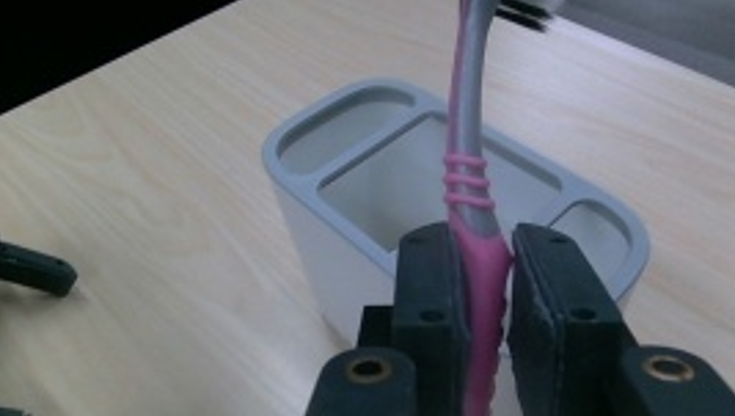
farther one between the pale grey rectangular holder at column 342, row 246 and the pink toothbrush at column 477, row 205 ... The pale grey rectangular holder.
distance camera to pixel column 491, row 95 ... 44.4 centimeters.
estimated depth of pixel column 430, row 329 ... 7.5 centimeters.
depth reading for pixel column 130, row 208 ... 40.4 centimeters.
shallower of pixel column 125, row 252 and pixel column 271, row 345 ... Pixel column 271, row 345.
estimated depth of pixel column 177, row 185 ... 41.3 centimeters.
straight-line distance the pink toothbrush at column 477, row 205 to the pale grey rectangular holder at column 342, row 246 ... 12.5 centimeters.
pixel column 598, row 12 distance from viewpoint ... 168.0 centimeters.
